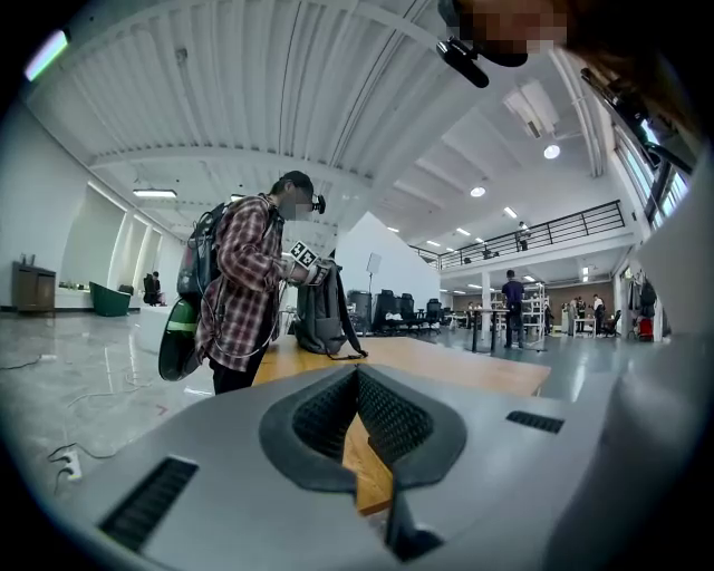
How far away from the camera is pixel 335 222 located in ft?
13.481

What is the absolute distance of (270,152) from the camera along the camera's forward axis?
1.921m

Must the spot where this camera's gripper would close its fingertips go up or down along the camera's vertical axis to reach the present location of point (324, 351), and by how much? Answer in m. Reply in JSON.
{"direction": "down", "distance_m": 0.257}

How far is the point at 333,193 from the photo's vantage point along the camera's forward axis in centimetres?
293.6

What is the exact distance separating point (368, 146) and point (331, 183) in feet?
3.213

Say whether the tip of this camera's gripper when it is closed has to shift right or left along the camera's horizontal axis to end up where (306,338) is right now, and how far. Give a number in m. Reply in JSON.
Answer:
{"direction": "left", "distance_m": 0.244}

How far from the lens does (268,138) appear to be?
1.686 meters

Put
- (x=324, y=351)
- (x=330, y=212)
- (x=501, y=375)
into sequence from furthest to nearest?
(x=330, y=212) → (x=324, y=351) → (x=501, y=375)

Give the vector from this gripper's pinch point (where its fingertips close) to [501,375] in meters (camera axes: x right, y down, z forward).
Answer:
(0.529, 0.289, 0.352)

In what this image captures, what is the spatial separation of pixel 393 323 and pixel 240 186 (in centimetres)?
426.1

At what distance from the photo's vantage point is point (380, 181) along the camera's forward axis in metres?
2.222

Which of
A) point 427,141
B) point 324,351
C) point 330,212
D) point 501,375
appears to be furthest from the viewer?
point 330,212

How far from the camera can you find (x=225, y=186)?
100.63 inches

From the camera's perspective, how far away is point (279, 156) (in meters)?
1.974

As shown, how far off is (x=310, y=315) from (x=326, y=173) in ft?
7.657

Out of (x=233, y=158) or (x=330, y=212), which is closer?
(x=233, y=158)

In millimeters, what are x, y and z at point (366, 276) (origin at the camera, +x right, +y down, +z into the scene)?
(253, -176, 4220)

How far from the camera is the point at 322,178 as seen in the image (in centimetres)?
232.3

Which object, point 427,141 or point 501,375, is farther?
point 427,141

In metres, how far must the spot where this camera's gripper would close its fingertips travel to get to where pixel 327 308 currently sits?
0.677

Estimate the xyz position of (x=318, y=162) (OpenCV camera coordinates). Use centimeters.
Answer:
(-56.9, -181.9, 218.4)

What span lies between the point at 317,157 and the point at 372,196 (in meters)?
1.046

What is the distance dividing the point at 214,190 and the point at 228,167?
0.927m

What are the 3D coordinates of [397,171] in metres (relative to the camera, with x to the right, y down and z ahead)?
(0.550, -1.496, 1.975)

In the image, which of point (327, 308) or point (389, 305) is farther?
point (389, 305)

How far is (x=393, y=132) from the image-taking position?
5.344 feet

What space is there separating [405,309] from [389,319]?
99.8 cm
